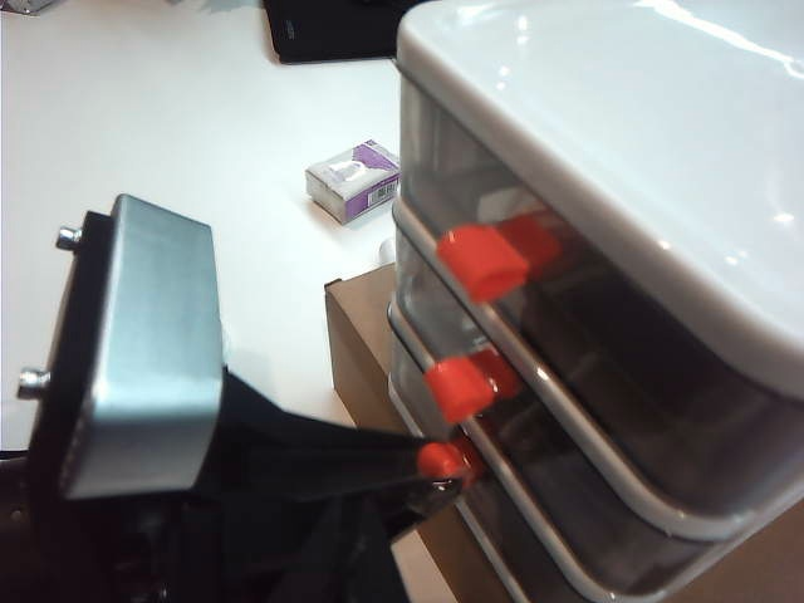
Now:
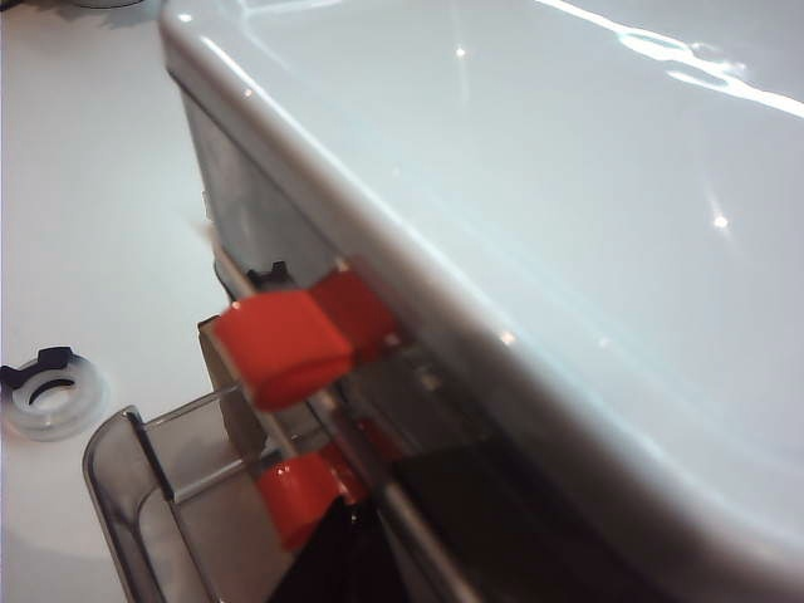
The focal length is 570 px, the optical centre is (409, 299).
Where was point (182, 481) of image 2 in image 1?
hidden
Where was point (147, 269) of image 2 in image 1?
[257, 237]
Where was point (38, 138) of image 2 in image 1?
[154, 114]
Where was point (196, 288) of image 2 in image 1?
[300, 256]
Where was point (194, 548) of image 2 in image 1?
hidden
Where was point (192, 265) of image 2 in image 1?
[296, 236]
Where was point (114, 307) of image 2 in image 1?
[231, 269]
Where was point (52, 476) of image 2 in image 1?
hidden
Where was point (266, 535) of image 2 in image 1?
hidden
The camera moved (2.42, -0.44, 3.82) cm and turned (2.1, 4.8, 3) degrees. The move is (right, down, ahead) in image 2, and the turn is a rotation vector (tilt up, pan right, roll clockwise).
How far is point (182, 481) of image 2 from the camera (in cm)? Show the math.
In image 1: hidden, so can't triangulate
Depth ≈ 29.3 cm
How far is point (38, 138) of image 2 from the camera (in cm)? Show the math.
In image 1: (154, 114)
Lens distortion: small
Without the rotation = (154, 114) rotated by (-2.1, -4.8, -3) degrees = (88, 145)
Disparity in x = 88 − 38 = 50 px
Pixels from centre = 88 − 409 = -321 px
Depth = (focal length × move right − pixels from centre × move ahead) ÷ disparity = (570 × 2.42 − (-321) × 3.82) ÷ 50 = (1379.4 − (-1226.22)) ÷ 50 = 2605.62 ÷ 50 = 52.1 cm
